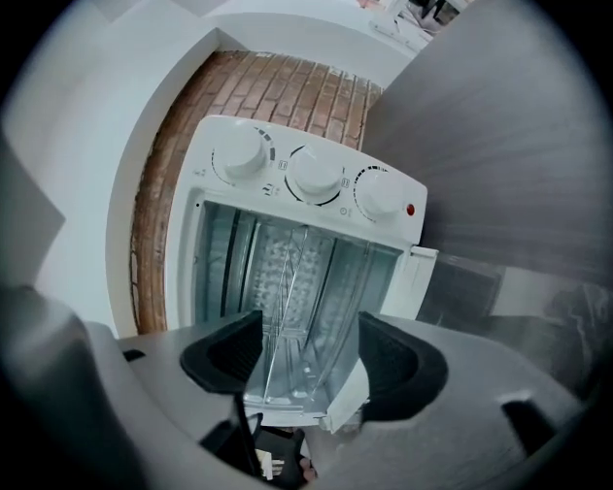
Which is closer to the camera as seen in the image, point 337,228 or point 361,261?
point 337,228

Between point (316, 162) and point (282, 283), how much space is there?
33.3 centimetres

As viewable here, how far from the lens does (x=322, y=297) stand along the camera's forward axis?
381mm

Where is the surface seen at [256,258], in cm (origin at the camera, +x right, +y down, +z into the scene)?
(-12.7, 3.5, 36.5)

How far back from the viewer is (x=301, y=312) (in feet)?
1.313

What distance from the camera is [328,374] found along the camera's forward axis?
0.235 metres

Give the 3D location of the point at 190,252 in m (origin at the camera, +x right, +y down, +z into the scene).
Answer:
(-0.104, 0.007, 0.112)

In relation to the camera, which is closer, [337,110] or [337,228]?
[337,228]

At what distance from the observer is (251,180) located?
0.106m

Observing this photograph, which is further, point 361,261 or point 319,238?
point 319,238

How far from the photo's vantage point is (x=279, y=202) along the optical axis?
0.368 feet

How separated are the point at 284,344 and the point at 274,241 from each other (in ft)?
0.913

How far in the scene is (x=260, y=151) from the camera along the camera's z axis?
9.6cm

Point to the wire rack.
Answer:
(283, 288)

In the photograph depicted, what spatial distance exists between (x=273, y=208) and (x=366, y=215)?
81mm

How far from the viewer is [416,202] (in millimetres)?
132

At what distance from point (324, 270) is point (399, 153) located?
31.2 centimetres

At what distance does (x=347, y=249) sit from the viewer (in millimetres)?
314
